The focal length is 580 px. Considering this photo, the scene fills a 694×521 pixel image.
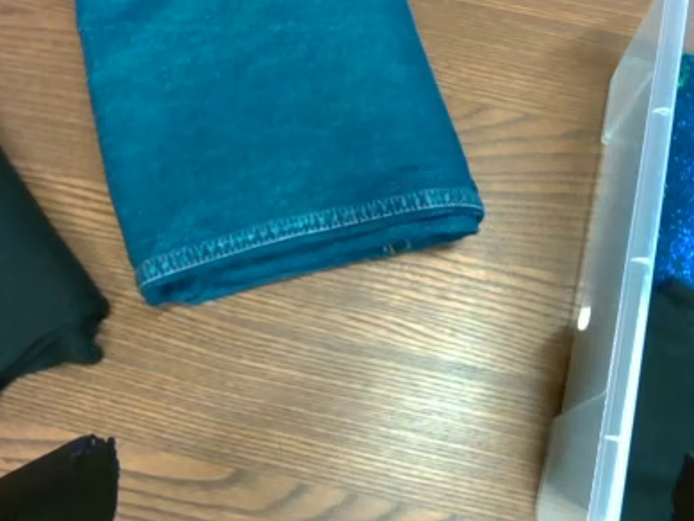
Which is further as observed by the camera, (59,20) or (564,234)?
(59,20)

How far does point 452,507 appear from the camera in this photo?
346 mm

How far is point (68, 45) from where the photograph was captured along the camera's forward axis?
1.459 feet

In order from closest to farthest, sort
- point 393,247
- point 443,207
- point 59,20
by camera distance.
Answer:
point 443,207, point 393,247, point 59,20

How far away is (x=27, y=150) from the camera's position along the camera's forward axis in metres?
0.419

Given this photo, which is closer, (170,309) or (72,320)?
(72,320)

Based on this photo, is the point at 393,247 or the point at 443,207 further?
the point at 393,247

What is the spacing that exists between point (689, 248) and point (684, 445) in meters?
0.121

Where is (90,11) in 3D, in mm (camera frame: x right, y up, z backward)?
(-168, 163, -393)

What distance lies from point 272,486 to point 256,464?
16 millimetres

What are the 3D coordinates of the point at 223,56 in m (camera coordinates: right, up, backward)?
(-0.077, 0.129, -0.375)

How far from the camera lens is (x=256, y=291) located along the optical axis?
38.7 cm

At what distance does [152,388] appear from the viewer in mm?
370

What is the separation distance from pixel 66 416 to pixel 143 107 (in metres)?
0.196

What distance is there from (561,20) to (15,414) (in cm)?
47.6

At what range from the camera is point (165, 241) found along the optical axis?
33.8cm

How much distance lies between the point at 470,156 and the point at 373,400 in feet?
0.609

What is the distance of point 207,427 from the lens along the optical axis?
0.363m

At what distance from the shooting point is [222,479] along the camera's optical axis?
354mm

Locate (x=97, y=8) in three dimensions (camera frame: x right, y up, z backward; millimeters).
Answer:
(-163, 166, -393)

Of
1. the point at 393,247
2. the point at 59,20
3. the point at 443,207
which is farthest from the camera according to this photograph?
the point at 59,20

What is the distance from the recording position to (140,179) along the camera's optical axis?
355 millimetres

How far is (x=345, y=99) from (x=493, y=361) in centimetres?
19.2
